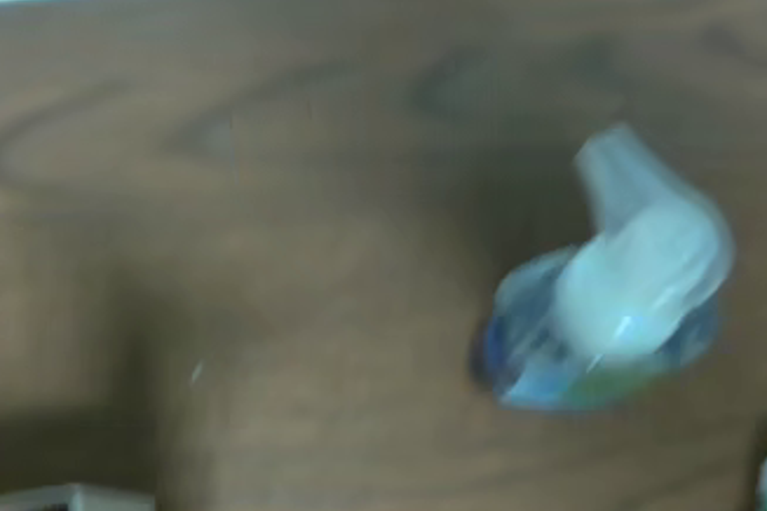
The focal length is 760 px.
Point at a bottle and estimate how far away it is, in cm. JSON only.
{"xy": [606, 315], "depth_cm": 24.9}
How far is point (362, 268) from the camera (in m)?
0.391
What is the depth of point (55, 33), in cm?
43.3
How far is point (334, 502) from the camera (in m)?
0.360
